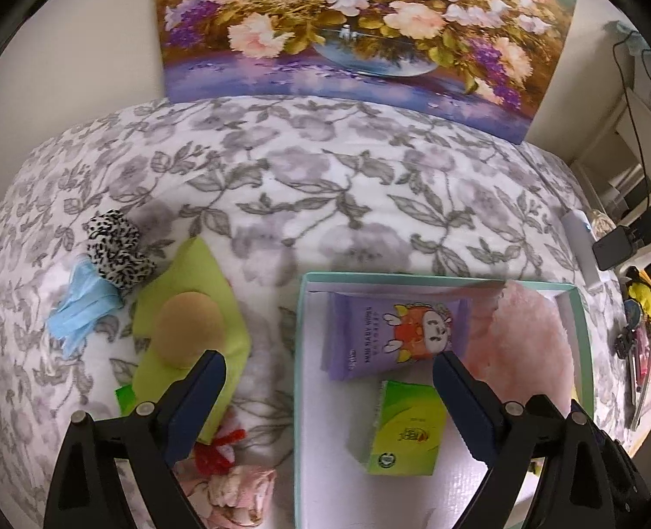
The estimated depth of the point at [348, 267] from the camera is eight inches.
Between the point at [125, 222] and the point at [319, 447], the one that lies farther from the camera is the point at [125, 222].
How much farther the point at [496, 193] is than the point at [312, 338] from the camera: four inches.
